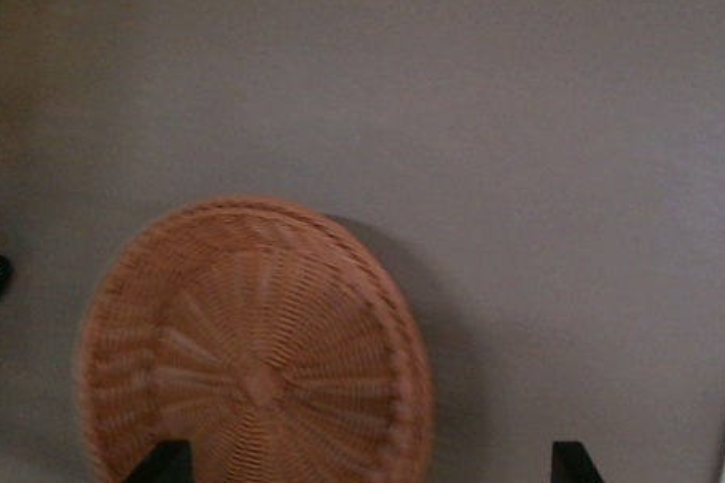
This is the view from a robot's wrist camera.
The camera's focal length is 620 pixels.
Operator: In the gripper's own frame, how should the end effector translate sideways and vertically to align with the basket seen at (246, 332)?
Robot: Left: 5.2 inches; down: 3.1 inches
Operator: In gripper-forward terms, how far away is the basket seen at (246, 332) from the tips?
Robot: 12.7 inches
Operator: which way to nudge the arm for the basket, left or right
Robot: Left
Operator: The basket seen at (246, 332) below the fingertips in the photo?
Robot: No
